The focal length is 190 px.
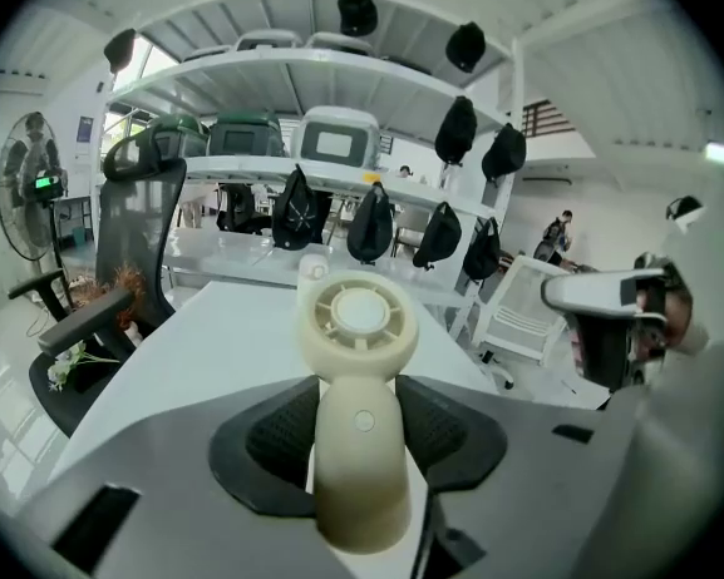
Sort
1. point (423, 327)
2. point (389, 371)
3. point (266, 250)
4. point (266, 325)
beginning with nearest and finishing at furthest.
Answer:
1. point (389, 371)
2. point (266, 325)
3. point (423, 327)
4. point (266, 250)

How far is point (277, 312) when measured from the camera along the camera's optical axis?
0.41 m

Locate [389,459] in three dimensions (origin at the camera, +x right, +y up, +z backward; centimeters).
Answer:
(1.2, -7.2, -6.5)

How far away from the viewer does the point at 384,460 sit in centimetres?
6.3

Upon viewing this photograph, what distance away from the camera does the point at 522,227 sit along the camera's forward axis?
10.714 feet

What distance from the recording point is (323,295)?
10.3 centimetres

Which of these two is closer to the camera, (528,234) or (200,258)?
(200,258)

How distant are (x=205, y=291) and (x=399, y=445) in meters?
0.56

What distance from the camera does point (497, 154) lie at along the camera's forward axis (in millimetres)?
540

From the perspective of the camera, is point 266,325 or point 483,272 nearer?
point 266,325

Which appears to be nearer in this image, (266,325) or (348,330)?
(348,330)

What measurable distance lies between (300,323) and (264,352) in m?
0.26

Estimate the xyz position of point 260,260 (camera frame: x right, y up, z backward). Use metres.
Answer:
(-0.430, 0.125, -0.736)

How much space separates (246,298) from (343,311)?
1.435ft

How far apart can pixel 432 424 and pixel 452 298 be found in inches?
34.85

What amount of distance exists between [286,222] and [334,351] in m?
0.57

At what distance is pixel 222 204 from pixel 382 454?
179.5 cm

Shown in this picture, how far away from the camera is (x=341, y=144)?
1.891 feet

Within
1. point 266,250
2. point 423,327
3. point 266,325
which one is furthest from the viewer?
point 266,250

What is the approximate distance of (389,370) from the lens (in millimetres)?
91

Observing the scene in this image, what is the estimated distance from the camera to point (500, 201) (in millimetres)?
674

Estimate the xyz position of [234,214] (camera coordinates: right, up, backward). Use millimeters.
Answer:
(-999, 588, -1251)

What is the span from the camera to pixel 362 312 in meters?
0.10
